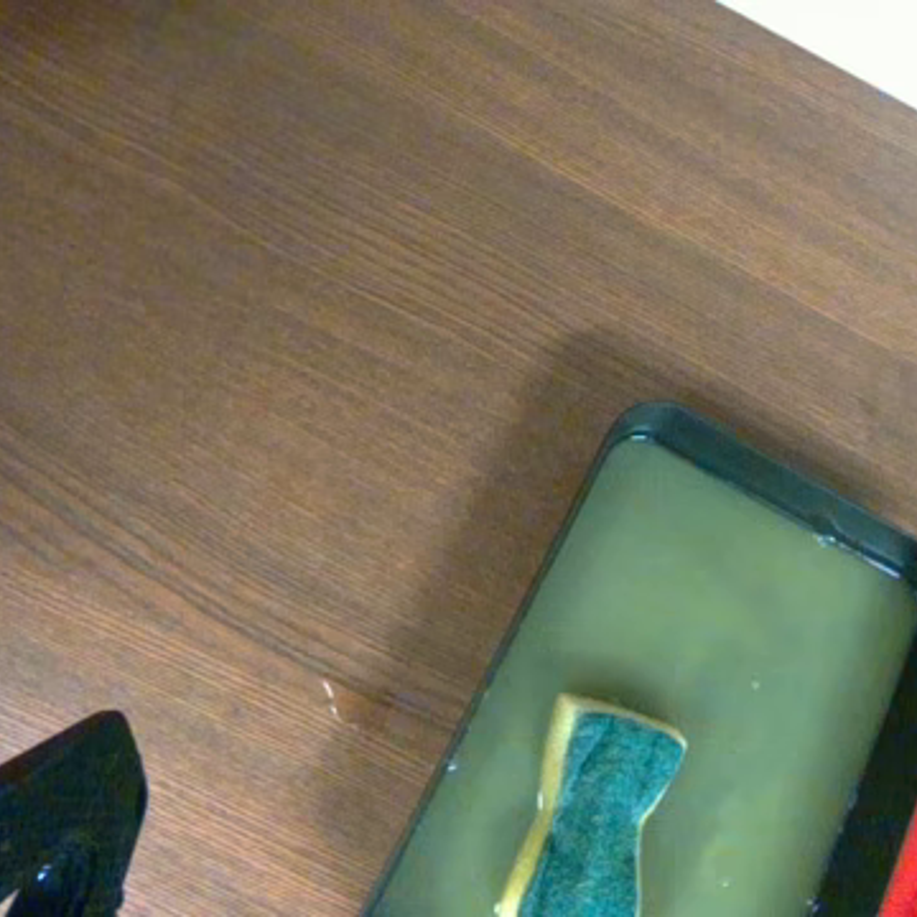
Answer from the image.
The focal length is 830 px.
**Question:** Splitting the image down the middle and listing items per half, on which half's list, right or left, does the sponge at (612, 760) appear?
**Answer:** Right.

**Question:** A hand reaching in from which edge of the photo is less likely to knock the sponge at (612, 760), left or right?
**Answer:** Left.

